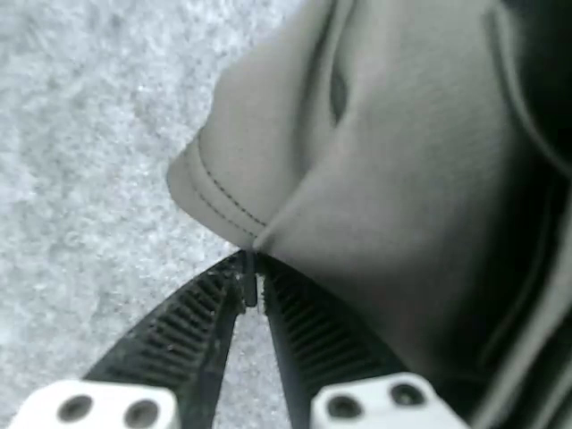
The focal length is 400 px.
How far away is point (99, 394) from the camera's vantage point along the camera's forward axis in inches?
2.92

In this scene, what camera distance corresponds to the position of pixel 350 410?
7.4 cm

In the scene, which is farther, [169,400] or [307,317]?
[307,317]

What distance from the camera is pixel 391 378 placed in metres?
0.078

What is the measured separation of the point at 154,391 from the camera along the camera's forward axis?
7.5cm

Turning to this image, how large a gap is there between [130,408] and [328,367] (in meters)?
0.039

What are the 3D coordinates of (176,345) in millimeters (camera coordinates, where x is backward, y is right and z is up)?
(-91, -23, -30)

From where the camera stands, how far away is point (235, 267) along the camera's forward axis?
125 millimetres

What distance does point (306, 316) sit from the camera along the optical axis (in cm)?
10.0

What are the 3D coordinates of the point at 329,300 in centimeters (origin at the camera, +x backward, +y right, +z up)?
(-10.7, 1.3, -2.4)

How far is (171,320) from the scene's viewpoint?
9.9cm

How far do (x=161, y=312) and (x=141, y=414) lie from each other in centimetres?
2.9

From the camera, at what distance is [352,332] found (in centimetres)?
9.5

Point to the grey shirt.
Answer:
(384, 179)

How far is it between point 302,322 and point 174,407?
36 mm
